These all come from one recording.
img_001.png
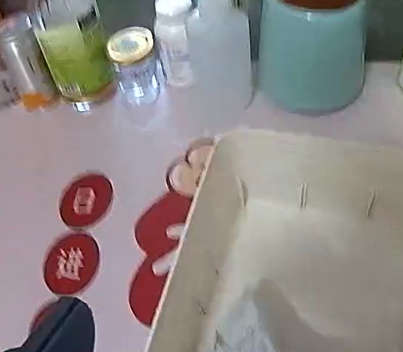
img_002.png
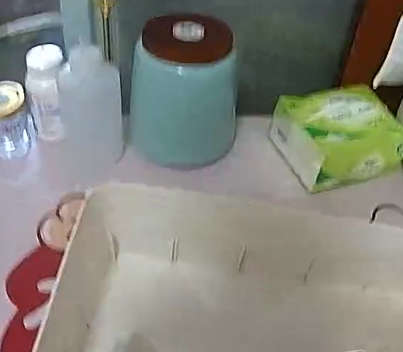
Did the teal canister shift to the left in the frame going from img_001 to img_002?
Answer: yes
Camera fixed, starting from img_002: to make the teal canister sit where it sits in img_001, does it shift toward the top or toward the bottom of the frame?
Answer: toward the top
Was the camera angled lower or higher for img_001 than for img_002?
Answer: lower
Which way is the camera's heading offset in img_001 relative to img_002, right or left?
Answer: left
